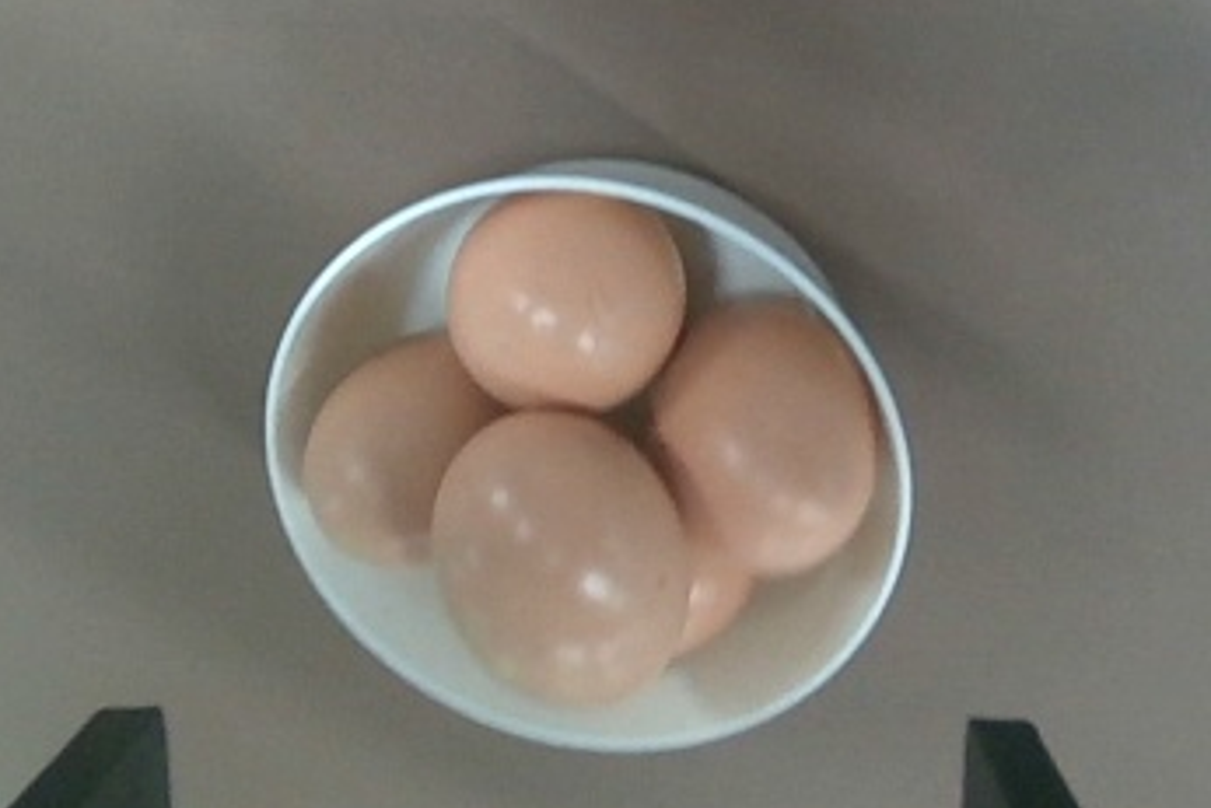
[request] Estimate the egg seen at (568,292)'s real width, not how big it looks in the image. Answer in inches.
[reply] The breadth of the egg seen at (568,292) is about 1.6 inches.
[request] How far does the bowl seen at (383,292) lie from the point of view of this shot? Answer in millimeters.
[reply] The bowl seen at (383,292) has a depth from the camera of 255 millimeters.
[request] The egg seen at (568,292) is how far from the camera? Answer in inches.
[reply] From the viewpoint of this photo, the egg seen at (568,292) is 8.9 inches away.
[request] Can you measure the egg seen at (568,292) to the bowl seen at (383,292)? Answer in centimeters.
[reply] From the egg seen at (568,292) to the bowl seen at (383,292) it is 4.7 centimeters.
